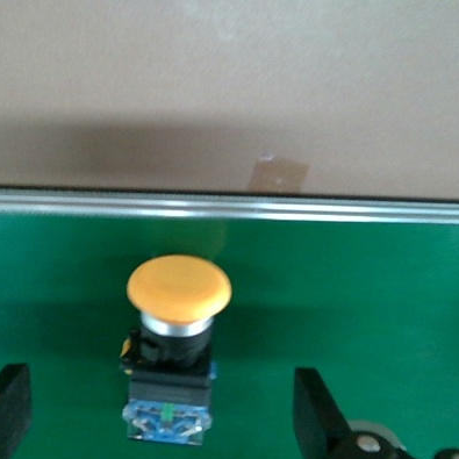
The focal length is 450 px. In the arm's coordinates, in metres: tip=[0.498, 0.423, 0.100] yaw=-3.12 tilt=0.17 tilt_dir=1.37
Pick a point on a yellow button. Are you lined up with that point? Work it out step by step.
Yellow button: pixel (178, 348)
Spot straight below the gripper: (171, 342)
Gap right in the picture ≈ 0.003 m
Gap up in the picture ≈ -0.002 m
Picture right, in the arm's axes = (cos(yaw), sin(yaw)) = (cos(-3.12), sin(-3.12)) = (-1.000, -0.022)
Picture up, in the arm's axes = (-sin(yaw), cos(yaw)) = (0.022, -1.000)
Move = gap right * picture right + gap up * picture up = 0.003 * (-1.000, -0.022) + (-0.002) * (0.022, -1.000) = (-0.003, 0.002) m
New position = tip + move = (0.498, 0.423) + (-0.003, 0.002) = (0.495, 0.425) m
Length of the move = sqrt((-0.003)^2 + 0.002^2) = 0.004 m
Lined up (within 0.02 m)? 0.004 < 0.02, so yes
